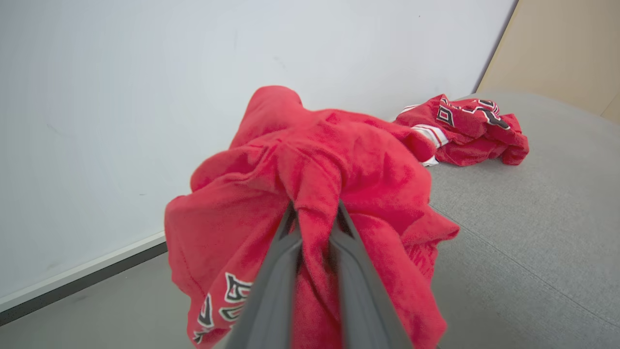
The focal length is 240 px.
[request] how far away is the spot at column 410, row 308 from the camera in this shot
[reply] 2.8 in
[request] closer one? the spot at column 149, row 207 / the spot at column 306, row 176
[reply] The spot at column 306, row 176
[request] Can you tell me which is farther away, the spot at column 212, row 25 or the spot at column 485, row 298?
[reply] The spot at column 212, row 25
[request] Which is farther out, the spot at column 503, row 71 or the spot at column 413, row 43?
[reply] The spot at column 503, row 71
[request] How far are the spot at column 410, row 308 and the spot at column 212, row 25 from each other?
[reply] 20.2 in
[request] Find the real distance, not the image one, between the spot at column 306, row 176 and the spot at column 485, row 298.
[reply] 14.5 in
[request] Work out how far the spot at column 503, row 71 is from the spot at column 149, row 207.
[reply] 71.4 in
